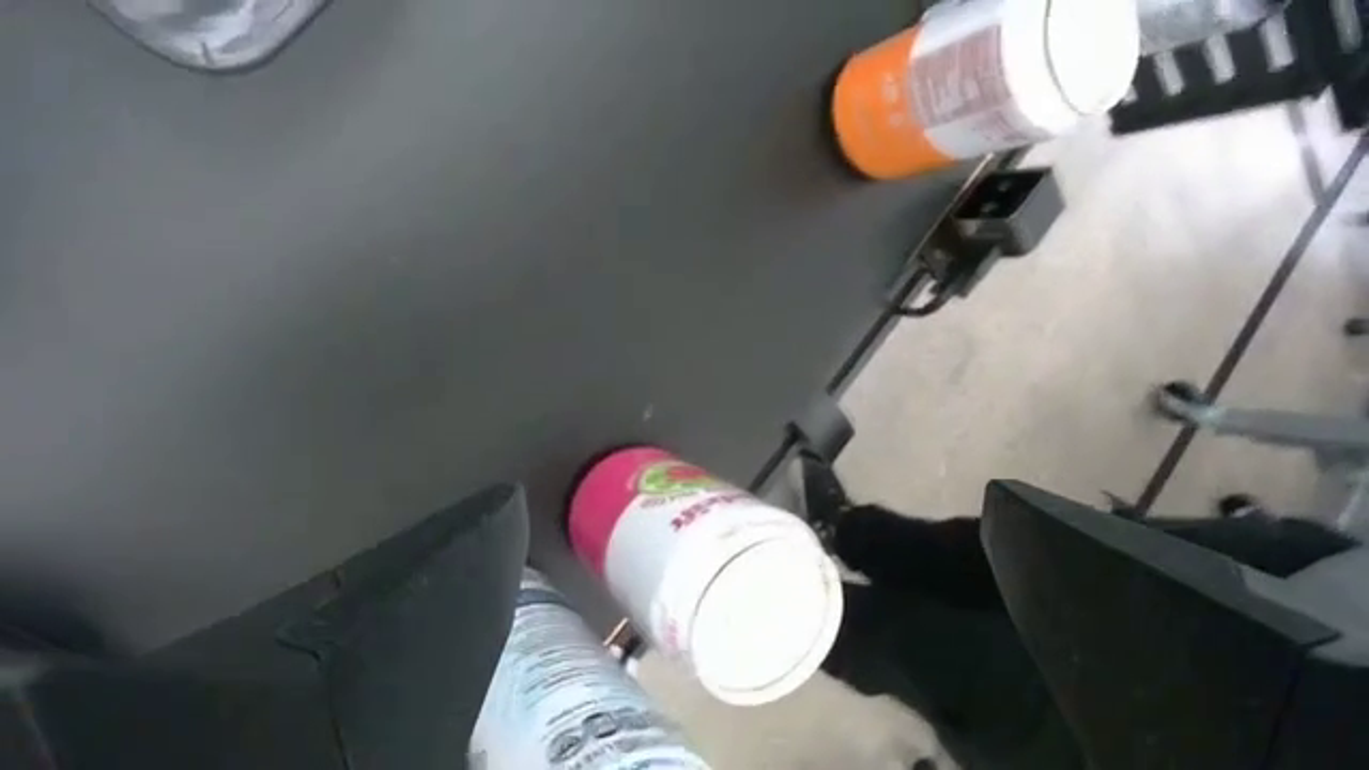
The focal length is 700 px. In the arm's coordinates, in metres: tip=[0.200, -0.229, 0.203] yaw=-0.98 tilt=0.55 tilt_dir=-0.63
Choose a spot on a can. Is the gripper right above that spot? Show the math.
Can: pixel (715, 567)
Spot straight below the gripper: (468, 367)
Offset right in the picture ≈ 0.046 m
Offset up in the picture ≈ -0.053 m
Picture right, in the arm's axes = (cos(yaw), sin(yaw)) = (cos(-0.98), sin(-0.98)) = (0.557, -0.830)
Picture up, in the arm's axes = (-sin(yaw), cos(yaw)) = (0.830, 0.557)
Move = offset right · picture right + offset up · picture up = 0.046 · (0.557, -0.830) + (-0.053) · (0.830, 0.557) = (-0.018, -0.068) m
Goal = tip + move = (0.200, -0.229) + (-0.018, -0.068) = (0.182, -0.297) m
Distance to move = √((-0.018)² + (-0.068)²) = 0.070 m
Lined up (within 0.02 m)? 0.070 ≥ 0.02, so no
